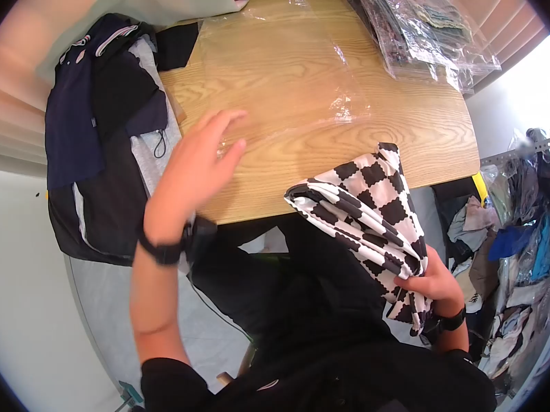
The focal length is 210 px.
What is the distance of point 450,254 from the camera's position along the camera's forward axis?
0.872m

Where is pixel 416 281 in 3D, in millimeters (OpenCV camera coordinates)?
(198, 109, 234)

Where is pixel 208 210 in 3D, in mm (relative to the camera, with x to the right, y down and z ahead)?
(-114, 9, 351)

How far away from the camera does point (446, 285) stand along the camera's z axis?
8.60 inches

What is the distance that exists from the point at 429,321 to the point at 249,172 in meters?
0.414

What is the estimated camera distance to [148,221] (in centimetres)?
20.0

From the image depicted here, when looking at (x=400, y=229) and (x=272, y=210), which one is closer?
(x=400, y=229)

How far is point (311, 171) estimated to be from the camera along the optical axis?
348 mm

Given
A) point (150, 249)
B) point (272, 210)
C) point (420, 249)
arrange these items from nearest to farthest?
point (150, 249) < point (420, 249) < point (272, 210)

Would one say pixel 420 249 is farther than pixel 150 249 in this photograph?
Yes

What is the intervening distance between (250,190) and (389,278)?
264 millimetres

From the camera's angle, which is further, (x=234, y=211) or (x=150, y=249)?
(x=234, y=211)

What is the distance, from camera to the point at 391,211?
0.878 ft

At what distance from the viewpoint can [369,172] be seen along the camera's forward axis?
0.967ft

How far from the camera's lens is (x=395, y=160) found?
29.0 cm

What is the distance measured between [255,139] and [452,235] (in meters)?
1.134

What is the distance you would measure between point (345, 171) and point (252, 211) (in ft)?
0.536

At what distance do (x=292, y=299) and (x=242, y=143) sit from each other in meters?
0.364

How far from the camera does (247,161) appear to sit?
353 mm

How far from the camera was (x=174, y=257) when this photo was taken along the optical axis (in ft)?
0.720

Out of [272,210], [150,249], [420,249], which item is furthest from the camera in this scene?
[272,210]

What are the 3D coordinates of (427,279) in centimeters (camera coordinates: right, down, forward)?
(21.4, 10.6, 22.7)

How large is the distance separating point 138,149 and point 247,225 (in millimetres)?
312
